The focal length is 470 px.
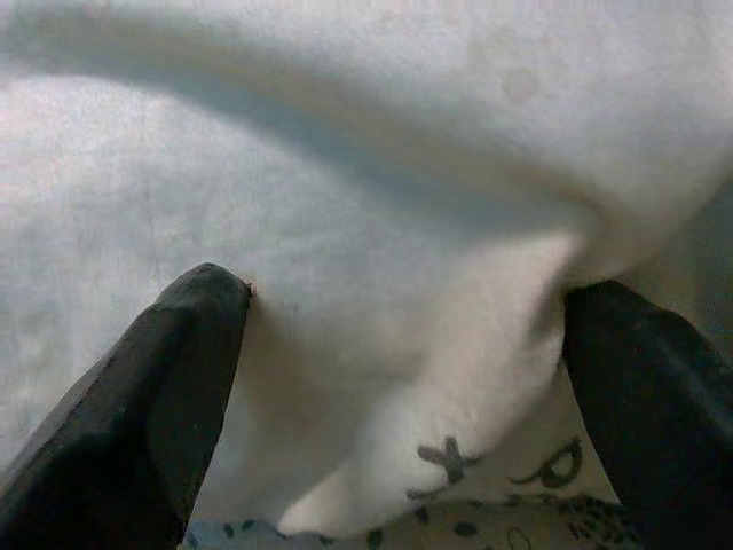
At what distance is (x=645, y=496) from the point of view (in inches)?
2.78

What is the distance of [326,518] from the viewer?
11.7cm

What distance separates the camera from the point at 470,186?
0.079 metres

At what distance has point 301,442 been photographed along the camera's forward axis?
0.111 metres

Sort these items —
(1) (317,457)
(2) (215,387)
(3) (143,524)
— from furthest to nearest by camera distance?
1. (1) (317,457)
2. (2) (215,387)
3. (3) (143,524)

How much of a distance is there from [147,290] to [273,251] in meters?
0.029

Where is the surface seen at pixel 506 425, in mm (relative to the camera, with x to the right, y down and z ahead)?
(29, 32, 95)

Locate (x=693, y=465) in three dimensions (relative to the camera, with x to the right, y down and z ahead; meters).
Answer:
(0.042, 0.025, 0.060)

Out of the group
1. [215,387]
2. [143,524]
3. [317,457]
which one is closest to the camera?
[143,524]

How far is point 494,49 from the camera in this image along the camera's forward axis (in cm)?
6.5

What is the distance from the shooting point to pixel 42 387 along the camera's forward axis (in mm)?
105

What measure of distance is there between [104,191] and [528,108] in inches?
3.25

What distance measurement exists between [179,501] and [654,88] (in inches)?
3.54

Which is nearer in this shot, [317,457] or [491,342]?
[491,342]

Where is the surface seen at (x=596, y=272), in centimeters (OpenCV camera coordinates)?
(4.0, 0.0, 8.1)

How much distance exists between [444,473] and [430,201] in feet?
0.195

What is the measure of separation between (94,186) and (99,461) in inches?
2.45

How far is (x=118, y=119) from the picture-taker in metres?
0.095

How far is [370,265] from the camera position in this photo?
92 millimetres

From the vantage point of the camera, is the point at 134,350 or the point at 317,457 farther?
the point at 317,457

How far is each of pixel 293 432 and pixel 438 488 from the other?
35 millimetres

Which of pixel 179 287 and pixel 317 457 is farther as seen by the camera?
pixel 317 457

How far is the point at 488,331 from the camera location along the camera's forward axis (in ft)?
0.290
